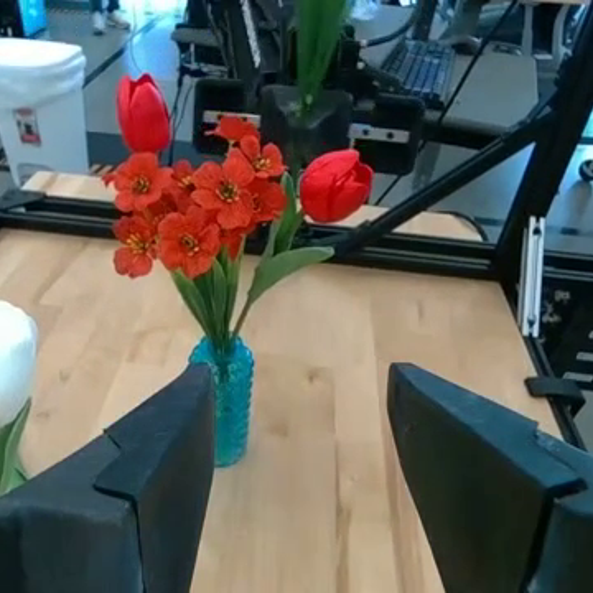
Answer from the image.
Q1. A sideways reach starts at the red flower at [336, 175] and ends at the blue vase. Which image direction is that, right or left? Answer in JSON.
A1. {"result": "left"}

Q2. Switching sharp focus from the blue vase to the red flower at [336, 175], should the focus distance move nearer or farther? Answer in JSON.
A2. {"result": "nearer"}

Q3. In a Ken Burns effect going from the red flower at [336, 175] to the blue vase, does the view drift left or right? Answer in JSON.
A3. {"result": "left"}

